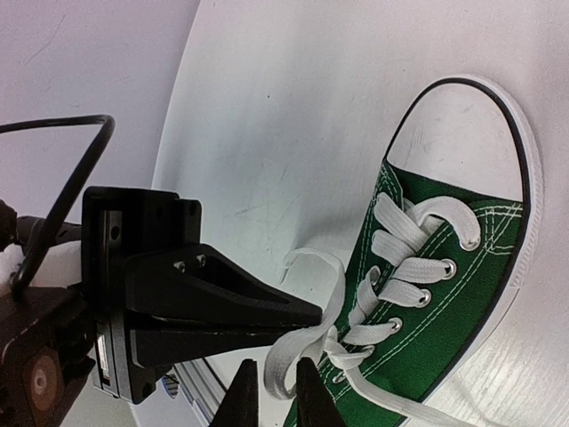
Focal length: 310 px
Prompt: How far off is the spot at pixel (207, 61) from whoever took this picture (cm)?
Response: 42.5 centimetres

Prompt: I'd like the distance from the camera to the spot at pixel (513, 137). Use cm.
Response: 9.9 centimetres

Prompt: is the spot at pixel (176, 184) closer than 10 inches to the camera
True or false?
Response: false

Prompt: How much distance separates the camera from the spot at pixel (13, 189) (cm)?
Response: 43.2 centimetres

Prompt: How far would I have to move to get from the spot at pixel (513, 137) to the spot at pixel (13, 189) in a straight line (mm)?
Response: 689 millimetres

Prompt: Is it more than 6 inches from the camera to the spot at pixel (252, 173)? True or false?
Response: true

